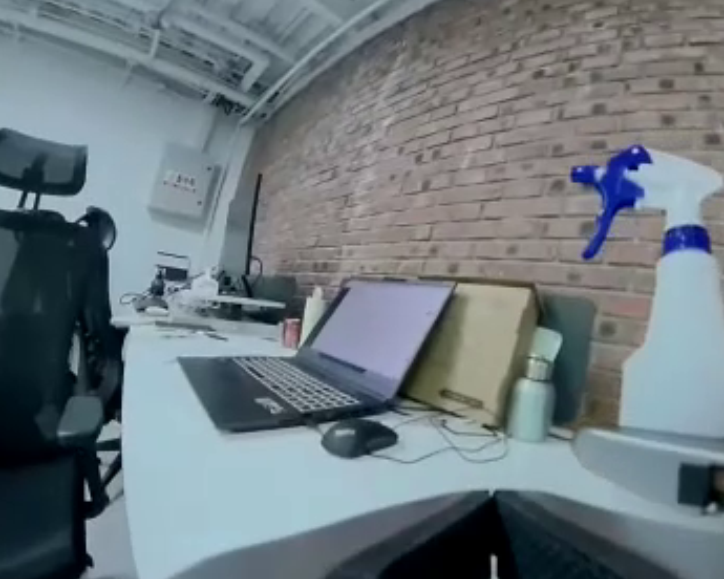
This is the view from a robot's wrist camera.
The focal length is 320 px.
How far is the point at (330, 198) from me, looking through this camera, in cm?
157.3 cm
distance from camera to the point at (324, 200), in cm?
161.8 cm
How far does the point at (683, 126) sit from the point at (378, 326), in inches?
32.4 in
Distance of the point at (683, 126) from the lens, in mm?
436 mm
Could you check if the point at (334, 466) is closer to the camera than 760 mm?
yes
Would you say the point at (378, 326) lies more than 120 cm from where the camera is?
no
